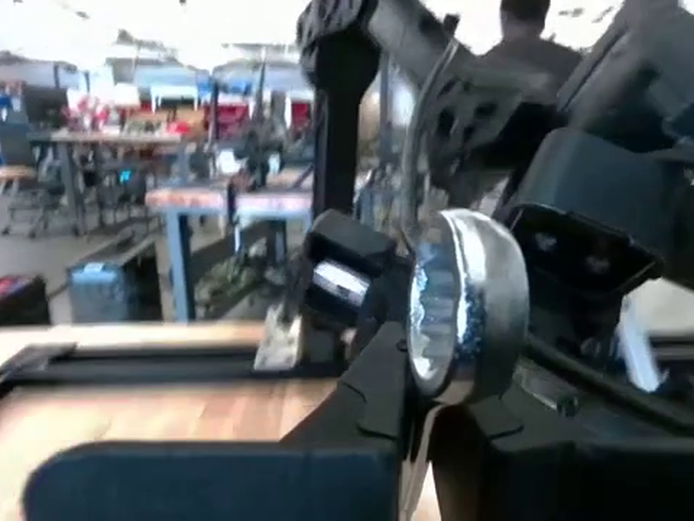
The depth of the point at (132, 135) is 466.0 centimeters.
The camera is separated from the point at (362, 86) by 46.6 centimeters.
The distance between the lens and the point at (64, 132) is 462.3 centimeters.
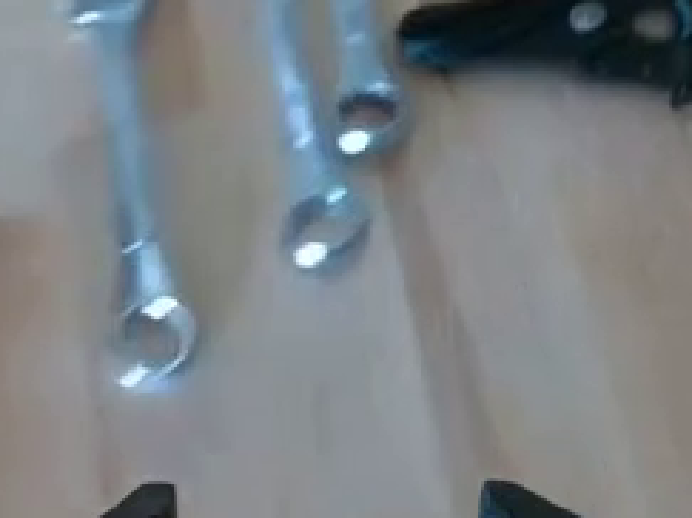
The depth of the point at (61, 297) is 25.6 centimeters.
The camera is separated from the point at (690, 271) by 24.4 centimeters.
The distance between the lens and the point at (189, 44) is 28.5 centimeters.
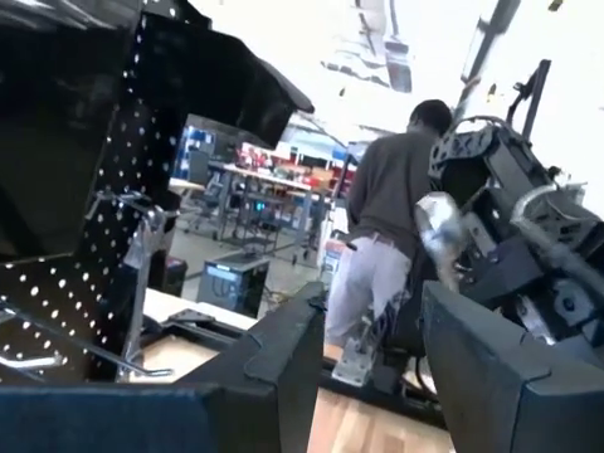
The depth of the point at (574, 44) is 313.7 centimeters.
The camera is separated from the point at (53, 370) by 34.7 centimeters.
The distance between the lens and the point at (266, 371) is 6.1 centimeters.
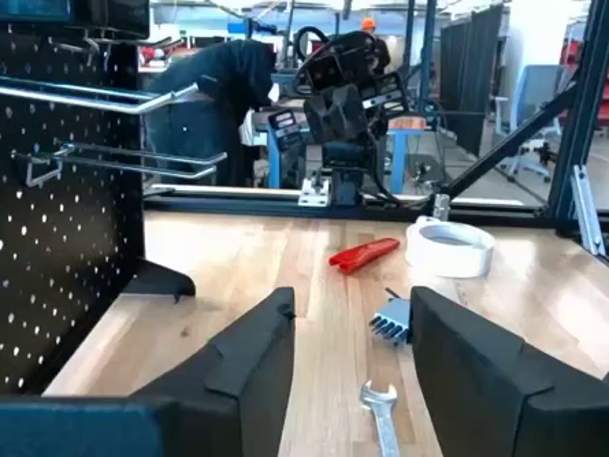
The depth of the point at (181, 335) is 42.5 centimeters.
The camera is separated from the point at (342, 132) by 55.4 centimeters.
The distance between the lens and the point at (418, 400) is 34.4 centimeters.
